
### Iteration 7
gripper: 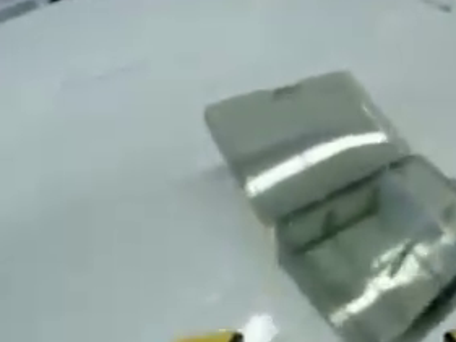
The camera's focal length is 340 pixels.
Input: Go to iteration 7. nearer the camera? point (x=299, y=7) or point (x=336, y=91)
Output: point (x=336, y=91)

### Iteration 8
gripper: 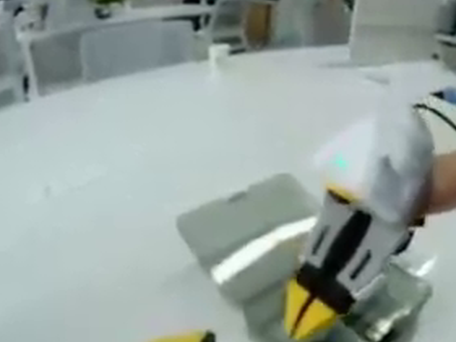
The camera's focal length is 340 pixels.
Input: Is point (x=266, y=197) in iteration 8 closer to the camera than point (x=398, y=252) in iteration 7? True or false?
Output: false
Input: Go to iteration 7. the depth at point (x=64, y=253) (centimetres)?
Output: 28.7 centimetres

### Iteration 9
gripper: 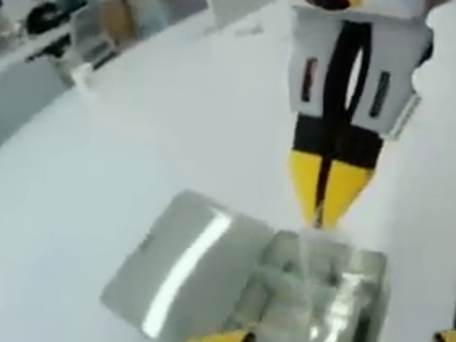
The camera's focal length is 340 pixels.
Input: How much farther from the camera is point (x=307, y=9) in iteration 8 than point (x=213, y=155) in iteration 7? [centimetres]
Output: 113.3 centimetres
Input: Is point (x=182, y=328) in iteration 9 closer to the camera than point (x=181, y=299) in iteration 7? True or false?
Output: false
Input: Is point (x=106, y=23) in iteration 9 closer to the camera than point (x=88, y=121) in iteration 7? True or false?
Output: false
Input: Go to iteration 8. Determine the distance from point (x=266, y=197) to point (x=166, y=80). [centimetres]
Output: 77.0 centimetres
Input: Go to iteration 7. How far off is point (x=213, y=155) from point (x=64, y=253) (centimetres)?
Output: 18.3 centimetres
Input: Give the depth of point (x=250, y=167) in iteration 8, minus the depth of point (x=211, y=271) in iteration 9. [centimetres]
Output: 26.9 centimetres
